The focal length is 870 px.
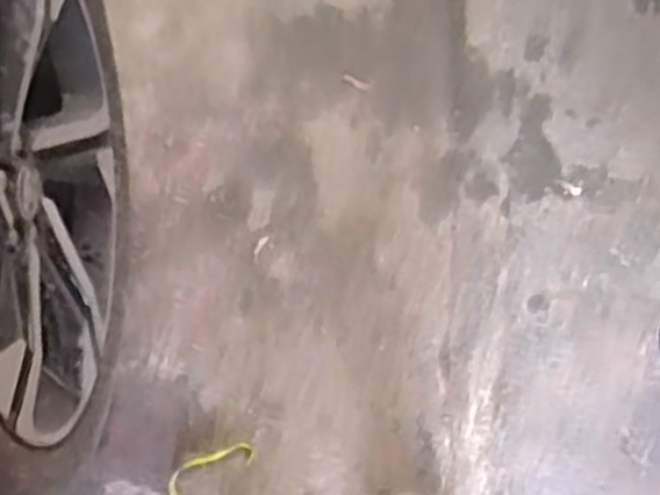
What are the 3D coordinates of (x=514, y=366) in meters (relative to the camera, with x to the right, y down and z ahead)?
(0.260, 0.168, 1.201)

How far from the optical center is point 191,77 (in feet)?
4.221

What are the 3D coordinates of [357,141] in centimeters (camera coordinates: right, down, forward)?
(4.1, -15.4, 127.8)

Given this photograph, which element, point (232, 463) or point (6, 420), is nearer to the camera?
point (6, 420)

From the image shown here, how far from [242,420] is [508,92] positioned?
607 millimetres

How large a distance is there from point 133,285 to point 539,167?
60.5 centimetres

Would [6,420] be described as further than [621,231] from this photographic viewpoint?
No

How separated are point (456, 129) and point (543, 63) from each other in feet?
0.519

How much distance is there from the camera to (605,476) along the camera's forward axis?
117.1 centimetres

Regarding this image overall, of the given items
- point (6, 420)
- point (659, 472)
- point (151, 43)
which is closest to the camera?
point (6, 420)

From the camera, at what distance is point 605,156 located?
1247mm

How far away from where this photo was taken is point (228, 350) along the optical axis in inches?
48.14

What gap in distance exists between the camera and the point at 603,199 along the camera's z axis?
1.237 meters

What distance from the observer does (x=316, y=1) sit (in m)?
1.307

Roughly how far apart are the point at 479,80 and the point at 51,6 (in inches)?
24.65

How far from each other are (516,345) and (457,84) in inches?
15.46

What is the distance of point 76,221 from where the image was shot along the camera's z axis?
1084mm

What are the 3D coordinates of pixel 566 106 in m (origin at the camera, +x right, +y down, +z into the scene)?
(0.344, -0.205, 1.259)

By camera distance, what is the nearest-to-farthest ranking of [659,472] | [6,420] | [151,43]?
[6,420] → [659,472] → [151,43]

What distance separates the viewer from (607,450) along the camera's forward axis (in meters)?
1.175

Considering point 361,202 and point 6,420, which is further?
point 361,202

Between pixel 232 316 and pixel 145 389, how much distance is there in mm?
157

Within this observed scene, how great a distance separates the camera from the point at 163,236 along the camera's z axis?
1248 millimetres
